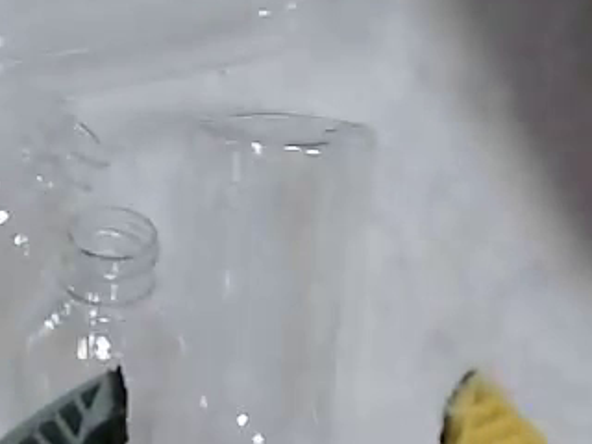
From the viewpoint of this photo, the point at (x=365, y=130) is 0.21m away.
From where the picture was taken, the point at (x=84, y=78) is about 0.21m away.
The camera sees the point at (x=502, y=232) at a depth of 0.22m.
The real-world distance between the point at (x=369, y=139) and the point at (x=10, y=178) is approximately 0.09m.
